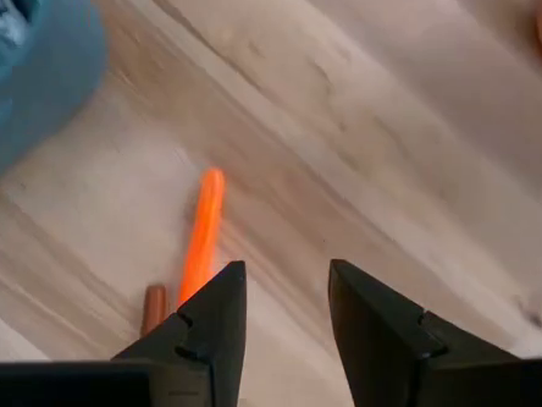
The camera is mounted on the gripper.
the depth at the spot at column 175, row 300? Roughly 19.9cm.
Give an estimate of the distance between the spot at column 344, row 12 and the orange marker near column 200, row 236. About 12.6cm, straight-line.
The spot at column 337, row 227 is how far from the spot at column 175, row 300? ~9.0cm
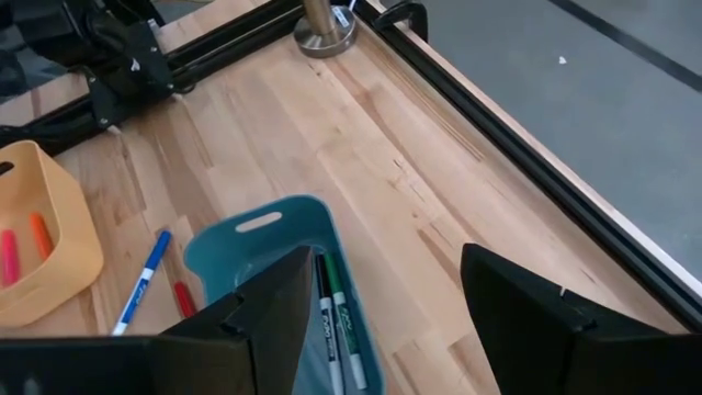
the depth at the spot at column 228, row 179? Roughly 46.3cm.
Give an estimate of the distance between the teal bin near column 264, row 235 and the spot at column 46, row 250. About 30.3cm, straight-line.
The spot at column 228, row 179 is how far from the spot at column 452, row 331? ~32.5cm
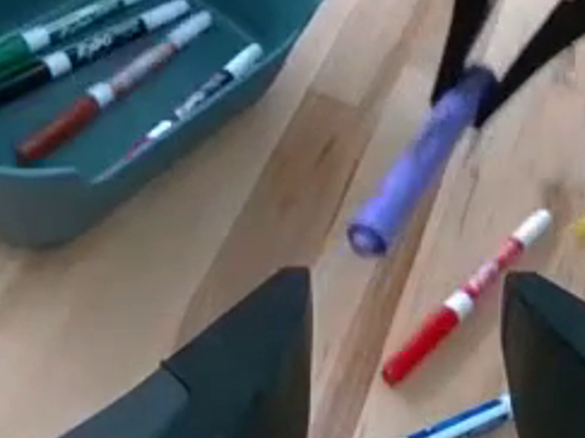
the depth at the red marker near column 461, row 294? Roughly 37.0cm.
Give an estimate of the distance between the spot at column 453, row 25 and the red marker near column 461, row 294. About 12.7cm, straight-line.
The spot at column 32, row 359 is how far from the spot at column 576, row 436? ~28.0cm
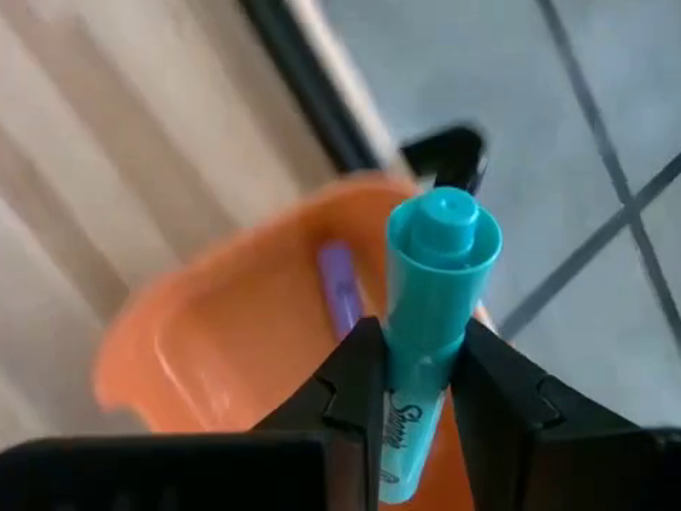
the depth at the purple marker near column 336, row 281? Roughly 24.7cm.
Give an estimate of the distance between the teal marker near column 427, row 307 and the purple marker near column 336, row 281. About 17.2cm, straight-line.
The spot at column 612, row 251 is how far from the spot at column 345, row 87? ~174.3cm
